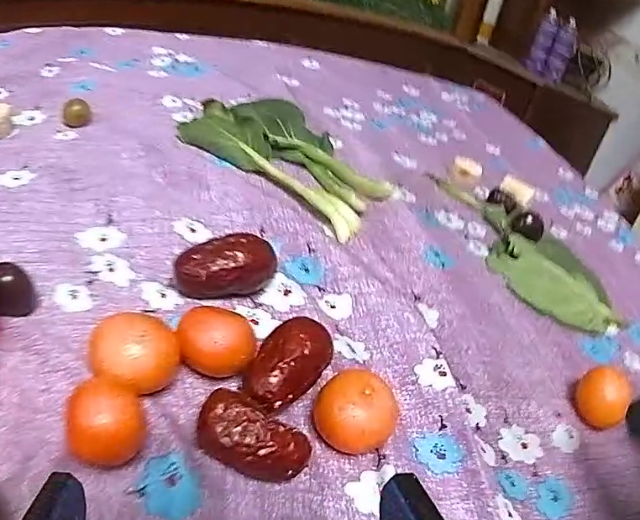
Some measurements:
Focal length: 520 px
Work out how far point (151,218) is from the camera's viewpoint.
Estimated at 28.9 cm.
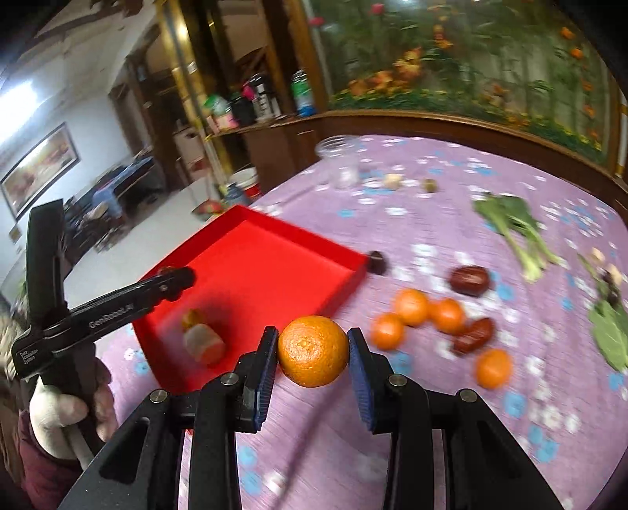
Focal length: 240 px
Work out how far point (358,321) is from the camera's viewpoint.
Estimated at 22.4 cm.
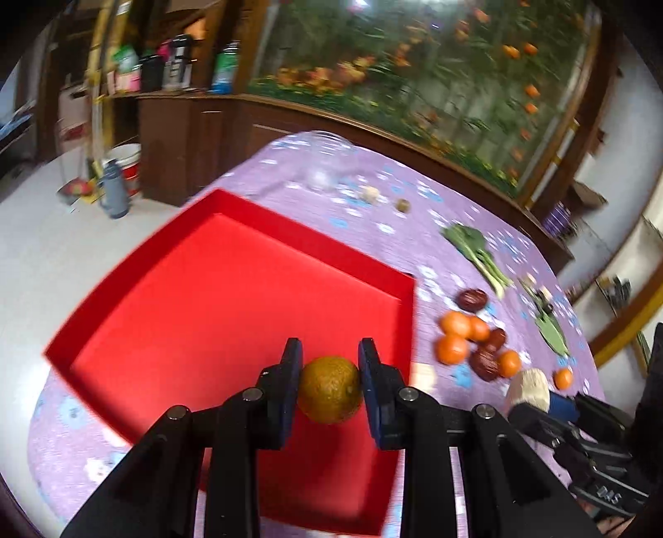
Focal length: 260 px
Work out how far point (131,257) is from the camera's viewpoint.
Estimated at 15.2 cm.
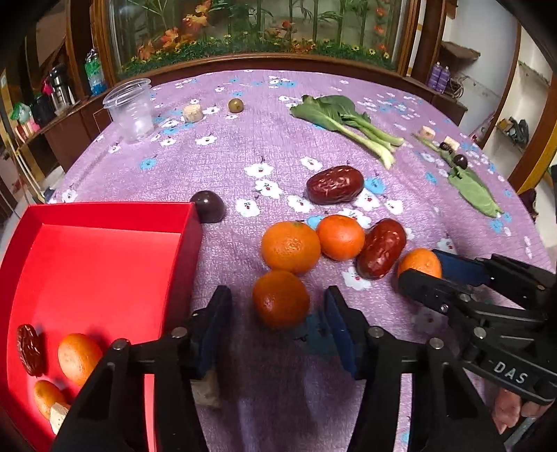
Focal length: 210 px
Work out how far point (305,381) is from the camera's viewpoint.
Estimated at 9.8 cm.
